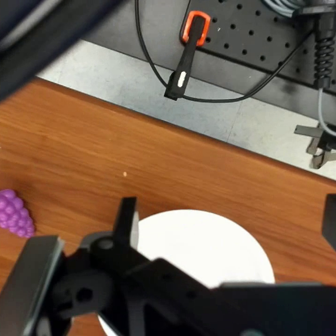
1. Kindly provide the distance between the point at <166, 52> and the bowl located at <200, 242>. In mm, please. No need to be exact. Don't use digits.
two hundred forty-eight millimetres
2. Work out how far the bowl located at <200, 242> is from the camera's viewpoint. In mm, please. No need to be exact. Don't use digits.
four hundred thirty-three millimetres
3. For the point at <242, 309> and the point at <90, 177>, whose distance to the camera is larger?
the point at <90, 177>
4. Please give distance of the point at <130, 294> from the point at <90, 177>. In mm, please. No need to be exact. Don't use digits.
three hundred fifty-one millimetres
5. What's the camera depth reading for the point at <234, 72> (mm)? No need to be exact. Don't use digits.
four hundred forty-eight millimetres
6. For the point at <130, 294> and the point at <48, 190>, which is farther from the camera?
the point at <48, 190>
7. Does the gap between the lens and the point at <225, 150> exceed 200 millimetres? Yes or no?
yes
